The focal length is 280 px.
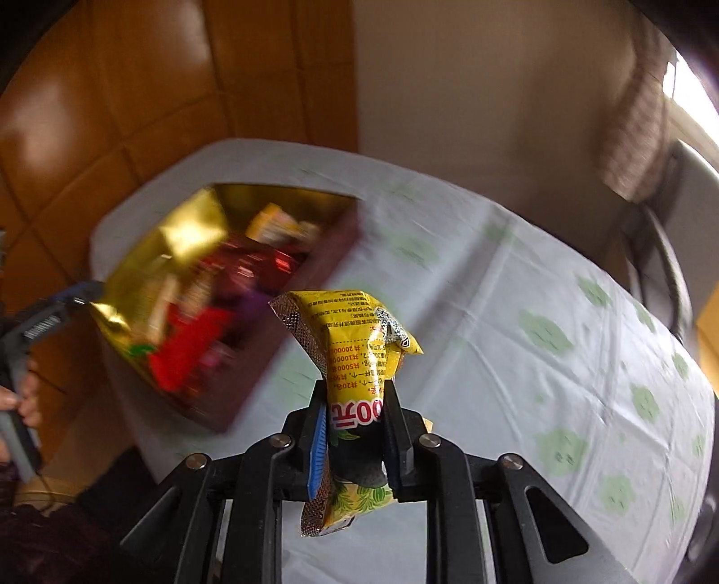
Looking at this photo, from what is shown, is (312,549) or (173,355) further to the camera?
(173,355)

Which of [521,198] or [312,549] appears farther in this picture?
[521,198]

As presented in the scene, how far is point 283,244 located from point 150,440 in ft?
0.824

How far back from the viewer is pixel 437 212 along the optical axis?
0.356 meters

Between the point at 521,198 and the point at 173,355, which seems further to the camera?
the point at 521,198

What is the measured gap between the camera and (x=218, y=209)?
40.4 centimetres

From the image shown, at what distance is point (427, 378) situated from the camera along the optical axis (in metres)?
0.220

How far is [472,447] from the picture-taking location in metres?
0.183

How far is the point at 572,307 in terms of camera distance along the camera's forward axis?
254 mm

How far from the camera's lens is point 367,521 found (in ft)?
0.508

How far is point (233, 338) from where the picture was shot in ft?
0.778

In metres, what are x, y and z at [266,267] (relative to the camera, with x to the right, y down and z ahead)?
(-0.088, -0.047, 0.267)

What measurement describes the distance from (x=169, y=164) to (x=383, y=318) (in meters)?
0.961

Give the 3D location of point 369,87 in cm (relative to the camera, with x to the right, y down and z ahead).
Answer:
(8.6, -117.1, 107.1)

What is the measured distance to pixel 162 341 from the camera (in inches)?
9.54

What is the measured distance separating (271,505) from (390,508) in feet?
0.483

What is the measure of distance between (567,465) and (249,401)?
288mm

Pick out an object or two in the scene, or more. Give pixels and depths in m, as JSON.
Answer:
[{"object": "table", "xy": [562, 315], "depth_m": 0.249}, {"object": "box", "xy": [189, 234], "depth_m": 0.372}, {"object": "yellow snack packet", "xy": [355, 355], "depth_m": 0.109}]
